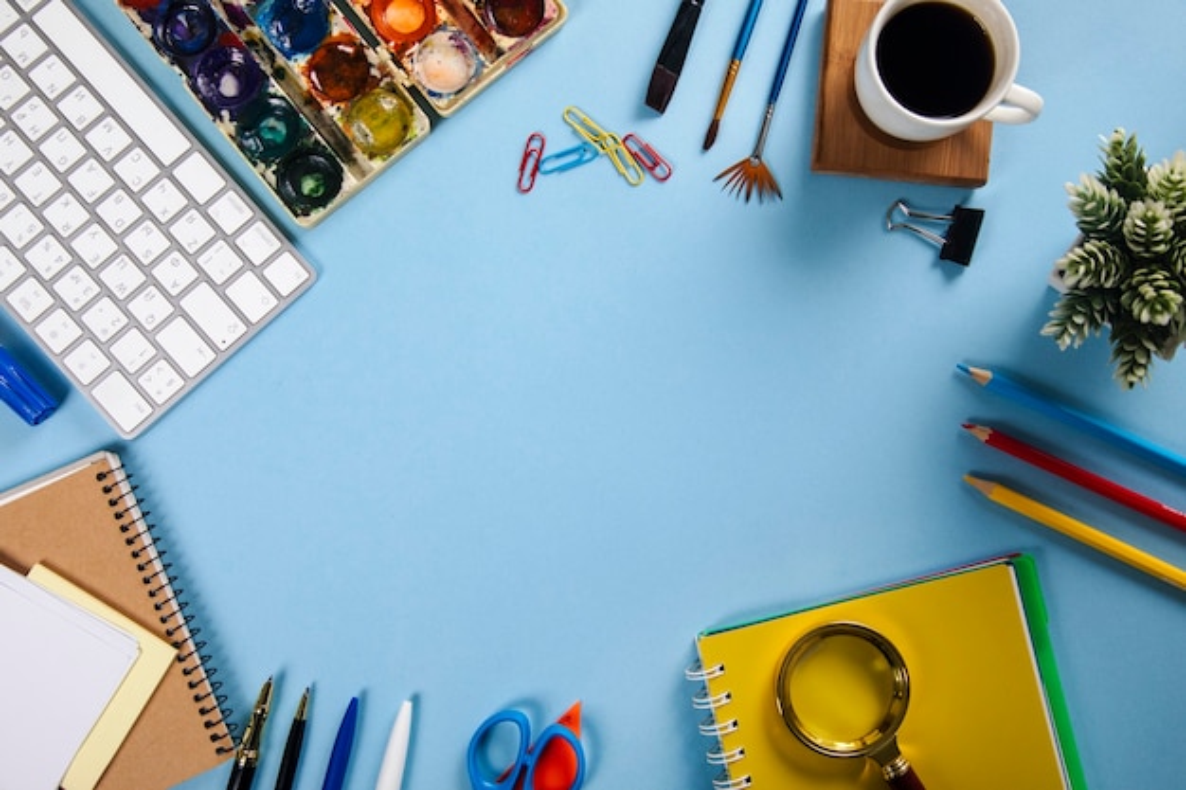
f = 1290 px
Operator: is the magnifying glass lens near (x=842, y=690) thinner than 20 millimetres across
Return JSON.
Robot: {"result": false}
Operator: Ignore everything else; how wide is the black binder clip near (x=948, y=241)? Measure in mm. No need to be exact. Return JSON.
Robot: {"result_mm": 22}
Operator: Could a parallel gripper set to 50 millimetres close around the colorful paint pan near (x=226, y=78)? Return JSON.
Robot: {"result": true}
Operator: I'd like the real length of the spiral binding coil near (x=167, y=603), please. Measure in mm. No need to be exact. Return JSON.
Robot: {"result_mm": 141}
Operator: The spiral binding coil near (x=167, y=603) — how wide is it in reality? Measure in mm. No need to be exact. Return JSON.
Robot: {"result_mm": 13}
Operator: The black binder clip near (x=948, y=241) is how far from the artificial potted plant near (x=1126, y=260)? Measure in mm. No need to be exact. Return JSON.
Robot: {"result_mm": 86}
